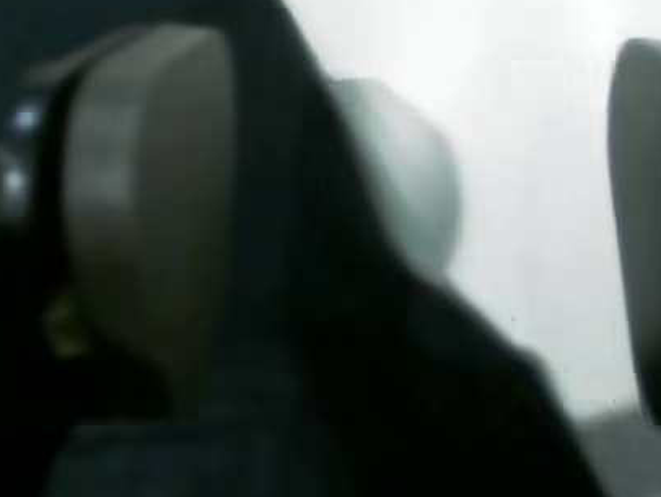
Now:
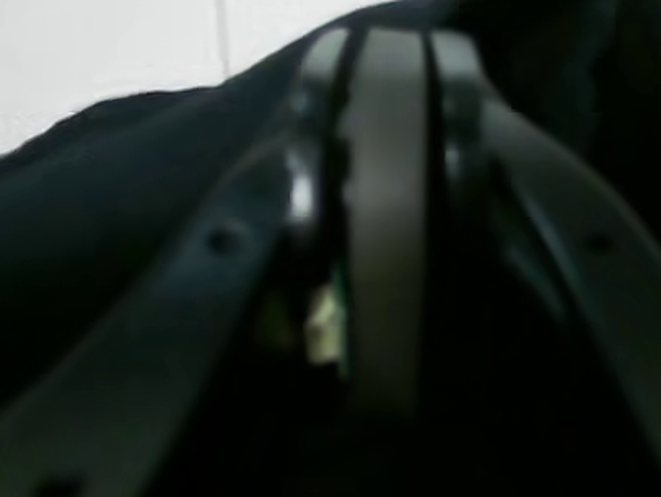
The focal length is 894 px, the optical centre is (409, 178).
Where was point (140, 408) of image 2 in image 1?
on the gripper
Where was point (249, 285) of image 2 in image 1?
on the gripper
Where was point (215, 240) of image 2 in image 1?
on the gripper
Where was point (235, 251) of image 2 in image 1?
on the gripper
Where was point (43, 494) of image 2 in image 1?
on the gripper
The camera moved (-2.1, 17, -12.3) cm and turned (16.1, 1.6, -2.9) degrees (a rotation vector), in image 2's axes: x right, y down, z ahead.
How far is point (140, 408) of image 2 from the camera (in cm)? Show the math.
Match in image 1: it moves with the camera, so can't triangulate
Depth ≈ 6.7 cm
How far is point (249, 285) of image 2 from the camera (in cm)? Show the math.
Match in image 1: it moves with the camera, so can't triangulate
Depth ≈ 8.1 cm
